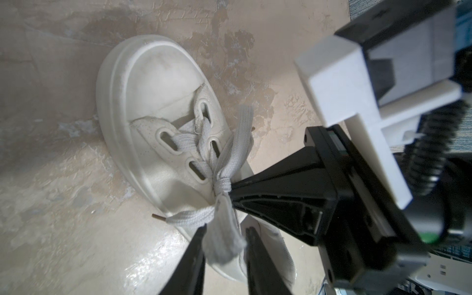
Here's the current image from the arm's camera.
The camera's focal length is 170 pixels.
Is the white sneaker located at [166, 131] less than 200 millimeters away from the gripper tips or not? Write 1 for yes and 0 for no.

1

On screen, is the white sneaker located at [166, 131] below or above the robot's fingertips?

above

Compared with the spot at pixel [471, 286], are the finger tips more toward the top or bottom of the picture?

top

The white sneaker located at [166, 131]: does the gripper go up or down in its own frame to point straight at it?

up

